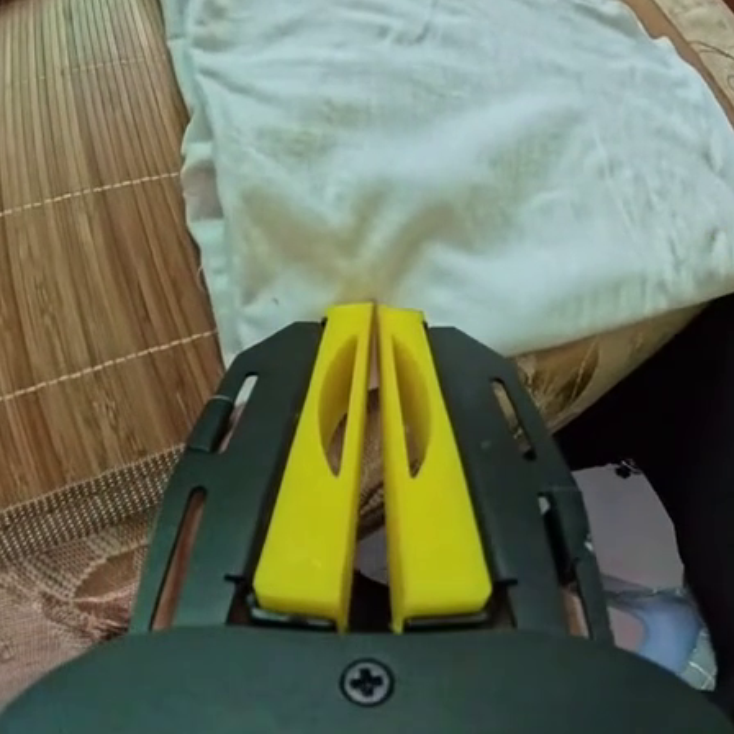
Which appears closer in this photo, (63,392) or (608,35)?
(63,392)

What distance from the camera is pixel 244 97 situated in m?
0.214

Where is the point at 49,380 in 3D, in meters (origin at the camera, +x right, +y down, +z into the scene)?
(-0.135, 0.009, 0.170)

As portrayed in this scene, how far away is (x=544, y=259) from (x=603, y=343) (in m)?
0.091

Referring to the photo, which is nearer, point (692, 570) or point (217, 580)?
point (217, 580)

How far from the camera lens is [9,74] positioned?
0.187 m

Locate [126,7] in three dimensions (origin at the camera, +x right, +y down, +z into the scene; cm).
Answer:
(-16.6, -23.9, 22.7)

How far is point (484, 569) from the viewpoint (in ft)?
0.225

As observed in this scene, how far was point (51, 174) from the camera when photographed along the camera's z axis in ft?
0.620

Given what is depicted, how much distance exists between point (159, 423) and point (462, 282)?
7.01 inches

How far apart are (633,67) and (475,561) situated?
0.682 m

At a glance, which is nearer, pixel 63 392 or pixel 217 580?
pixel 217 580

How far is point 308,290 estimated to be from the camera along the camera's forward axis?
21.2 cm

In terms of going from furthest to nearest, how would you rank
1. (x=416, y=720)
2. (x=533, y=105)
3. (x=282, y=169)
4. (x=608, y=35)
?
(x=608, y=35) > (x=533, y=105) > (x=282, y=169) > (x=416, y=720)

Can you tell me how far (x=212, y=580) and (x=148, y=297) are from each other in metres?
0.166

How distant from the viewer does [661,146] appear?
433mm

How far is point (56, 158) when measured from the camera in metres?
0.191

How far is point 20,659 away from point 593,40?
2.549ft

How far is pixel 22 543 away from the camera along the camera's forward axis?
0.489ft

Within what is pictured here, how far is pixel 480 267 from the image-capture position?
270mm

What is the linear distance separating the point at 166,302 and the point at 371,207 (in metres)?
0.117

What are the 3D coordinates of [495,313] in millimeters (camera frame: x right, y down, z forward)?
(75, -31, 263)

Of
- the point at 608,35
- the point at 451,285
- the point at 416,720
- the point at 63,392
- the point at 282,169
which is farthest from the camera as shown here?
the point at 608,35
